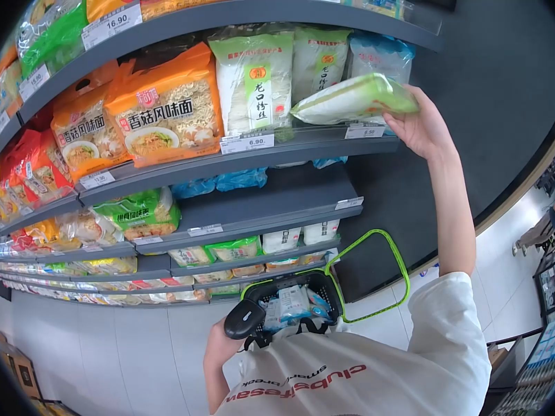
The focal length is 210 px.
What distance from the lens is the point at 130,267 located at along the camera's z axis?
800 mm

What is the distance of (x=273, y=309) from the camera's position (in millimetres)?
1233

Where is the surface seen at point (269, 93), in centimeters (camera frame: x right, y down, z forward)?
(-1.6, -19.3, 32.1)

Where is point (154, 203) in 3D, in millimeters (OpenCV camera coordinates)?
(-327, -9, 495)

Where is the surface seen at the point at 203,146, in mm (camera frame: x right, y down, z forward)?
(-136, -111, 361)

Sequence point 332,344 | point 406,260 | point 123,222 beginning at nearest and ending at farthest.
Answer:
point 332,344
point 123,222
point 406,260

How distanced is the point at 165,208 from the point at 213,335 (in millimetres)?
367

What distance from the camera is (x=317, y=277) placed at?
1.225 meters

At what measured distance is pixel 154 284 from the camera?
1005mm

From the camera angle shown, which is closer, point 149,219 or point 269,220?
point 149,219

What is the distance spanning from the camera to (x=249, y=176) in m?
0.694

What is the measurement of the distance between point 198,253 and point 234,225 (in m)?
0.268

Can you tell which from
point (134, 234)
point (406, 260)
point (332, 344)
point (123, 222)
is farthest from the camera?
point (406, 260)

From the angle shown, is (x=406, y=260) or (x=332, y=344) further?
(x=406, y=260)

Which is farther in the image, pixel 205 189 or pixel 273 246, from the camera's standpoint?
pixel 273 246

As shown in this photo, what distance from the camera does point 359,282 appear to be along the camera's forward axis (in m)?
1.244

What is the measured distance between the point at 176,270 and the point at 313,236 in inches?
25.02

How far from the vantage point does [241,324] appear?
393mm

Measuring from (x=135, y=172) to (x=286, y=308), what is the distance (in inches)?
41.65

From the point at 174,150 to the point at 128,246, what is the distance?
0.473m

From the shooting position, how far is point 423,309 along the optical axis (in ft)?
0.843

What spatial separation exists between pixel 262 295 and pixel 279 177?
33.91 inches

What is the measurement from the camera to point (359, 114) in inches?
11.96
